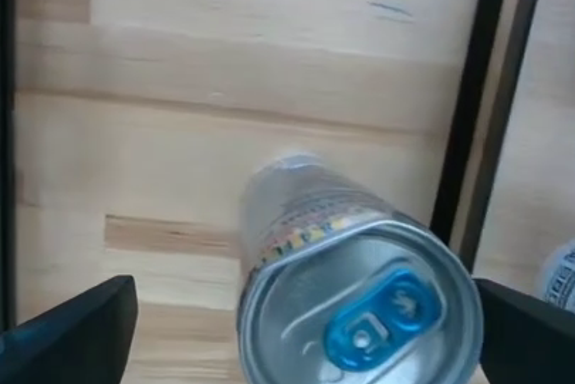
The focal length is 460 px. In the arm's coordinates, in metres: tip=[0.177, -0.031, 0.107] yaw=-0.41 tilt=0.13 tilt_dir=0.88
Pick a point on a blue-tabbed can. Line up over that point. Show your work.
Blue-tabbed can: at (358, 329)
Spot straight below the gripper: (302, 296)
Gap right in the image ≈ 0.009 m
Gap up in the image ≈ -0.001 m
Image right, in the arm's axes = (cos(yaw), sin(yaw)) = (cos(-0.41), sin(-0.41)) = (0.917, -0.399)
Image up, in the arm's axes = (-sin(yaw), cos(yaw)) = (0.399, 0.917)
Move = gap right × image right + gap up × image up = 0.009 × (0.917, -0.399) + (-0.001) × (0.399, 0.917) = (0.008, -0.005) m
Goal = tip + move = (0.177, -0.031) + (0.008, -0.005) = (0.185, -0.036) m
Length of the move = √(0.008² + (-0.005)²) = 0.009 m
Lined up before moving (within 0.02 m)? 0.009 < 0.02, so yes
